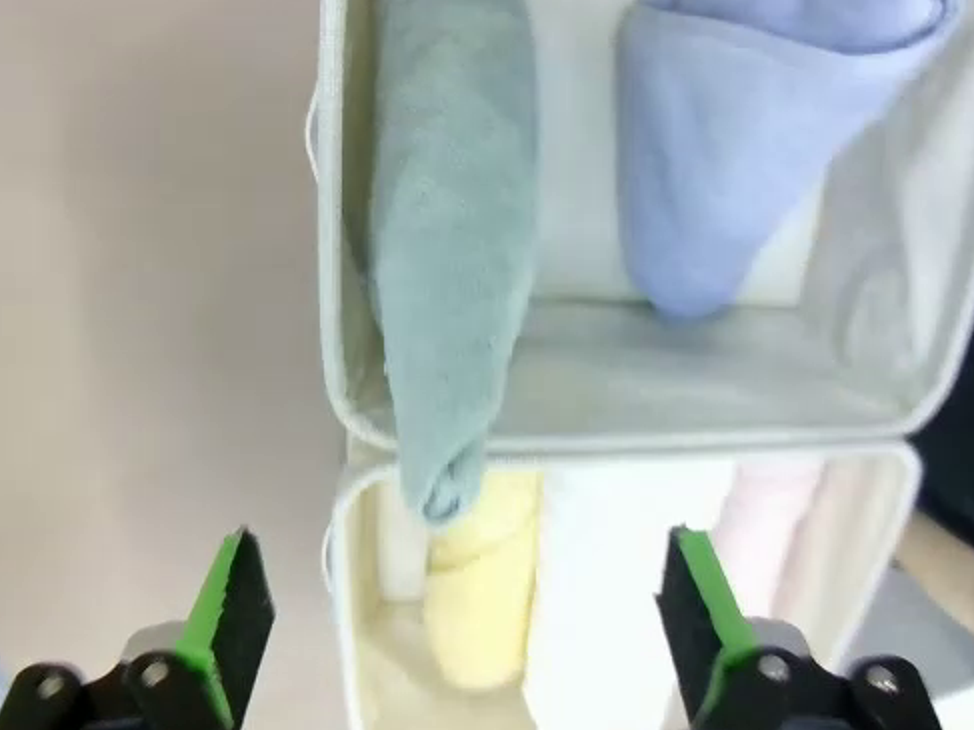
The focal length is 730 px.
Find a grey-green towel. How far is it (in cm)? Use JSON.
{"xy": [451, 239], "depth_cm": 23.9}
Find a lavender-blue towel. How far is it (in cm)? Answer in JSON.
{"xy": [747, 97], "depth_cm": 23.7}
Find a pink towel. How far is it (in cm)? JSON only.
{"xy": [767, 519], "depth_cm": 39.1}
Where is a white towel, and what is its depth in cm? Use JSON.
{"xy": [619, 607], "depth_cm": 34.0}
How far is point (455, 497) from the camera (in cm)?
21.2
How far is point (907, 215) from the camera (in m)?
0.30
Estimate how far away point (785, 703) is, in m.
0.08
